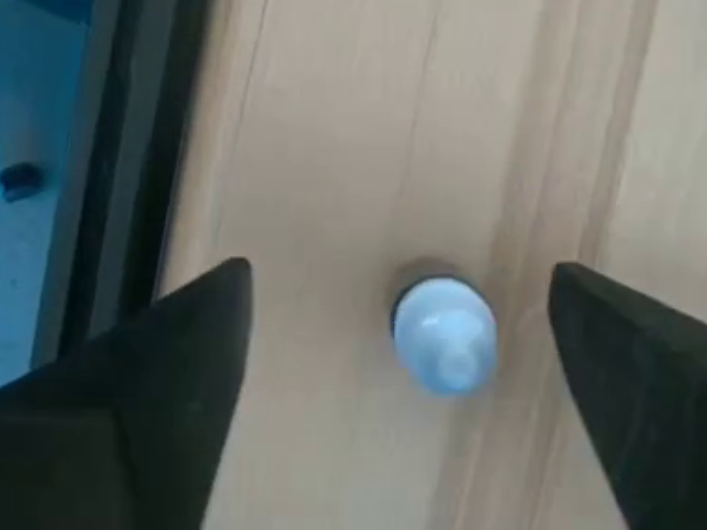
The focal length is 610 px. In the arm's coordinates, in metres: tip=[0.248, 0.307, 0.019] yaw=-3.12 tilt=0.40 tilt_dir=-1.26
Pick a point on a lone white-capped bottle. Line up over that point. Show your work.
Lone white-capped bottle: at (445, 335)
Going straight down, the gripper lands at: (407, 285)
Offset right in the image ≈ 0.008 m
Offset up in the image ≈ -0.006 m
Image right, in the arm's axes = (cos(yaw), sin(yaw)) = (cos(-3.12), sin(-3.12)) = (-1.000, -0.022)
Image up, in the arm's axes = (-sin(yaw), cos(yaw)) = (0.022, -1.000)
Move = offset right · image right + offset up · image up = 0.008 · (-1.000, -0.022) + (-0.006) · (0.022, -1.000) = (-0.008, 0.006) m
Goal = tip + move = (0.248, 0.307) + (-0.008, 0.006) = (0.240, 0.313) m
Length of the move = √((-0.008)² + 0.006²) = 0.010 m
Lined up before moving (within 0.02 m)? 0.010 < 0.02, so yes
